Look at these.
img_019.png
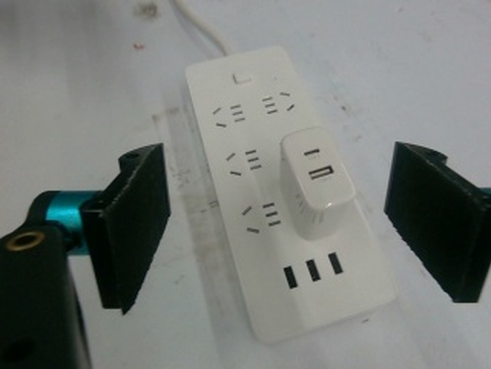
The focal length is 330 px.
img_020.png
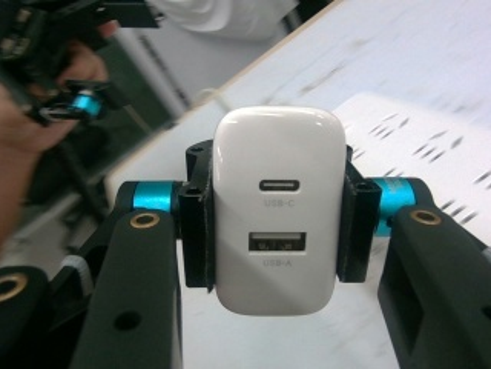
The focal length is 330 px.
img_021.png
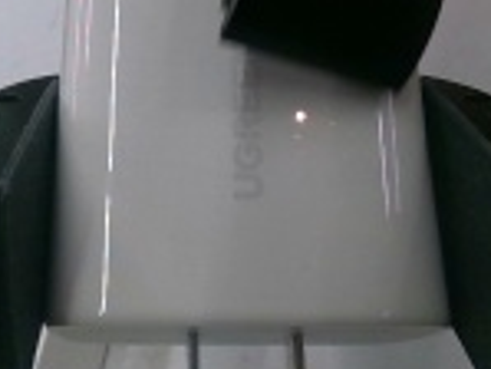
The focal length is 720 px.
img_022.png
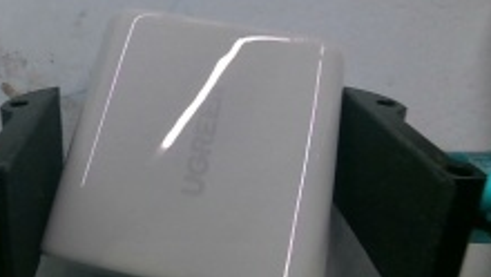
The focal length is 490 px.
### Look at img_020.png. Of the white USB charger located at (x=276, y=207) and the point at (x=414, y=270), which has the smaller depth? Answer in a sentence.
Looking at the white USB charger located at (x=276, y=207) and the point at (x=414, y=270), what sits nearer the lens is the point at (x=414, y=270).

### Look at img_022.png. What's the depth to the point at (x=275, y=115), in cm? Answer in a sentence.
By my estimate, the point at (x=275, y=115) is 7.9 centimeters from the camera.

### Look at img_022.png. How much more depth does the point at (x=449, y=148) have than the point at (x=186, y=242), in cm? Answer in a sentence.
The distance from the camera to the point at (x=449, y=148) exceeds that to the point at (x=186, y=242) by 4.6 centimeters.

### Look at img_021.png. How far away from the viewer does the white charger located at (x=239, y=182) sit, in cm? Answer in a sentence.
The white charger located at (x=239, y=182) appears at a camera distance of 9.2 centimeters.

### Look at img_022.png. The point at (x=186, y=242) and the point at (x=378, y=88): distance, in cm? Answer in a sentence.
The point at (x=378, y=88) lies at a distance from the point at (x=186, y=242) of about 6.9 centimeters.

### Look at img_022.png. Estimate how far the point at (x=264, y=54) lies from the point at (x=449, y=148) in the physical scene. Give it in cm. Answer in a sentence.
The point at (x=264, y=54) lies at a distance from the point at (x=449, y=148) of about 5.9 centimeters.

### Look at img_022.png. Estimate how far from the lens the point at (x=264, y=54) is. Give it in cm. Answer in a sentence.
By my estimate, the point at (x=264, y=54) is 8.1 centimeters from the camera.

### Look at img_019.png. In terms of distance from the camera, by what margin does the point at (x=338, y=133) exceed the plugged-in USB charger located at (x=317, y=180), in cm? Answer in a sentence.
Relative to the camera, the point at (x=338, y=133) is deeper than the plugged-in USB charger located at (x=317, y=180) by 10.7 centimeters.

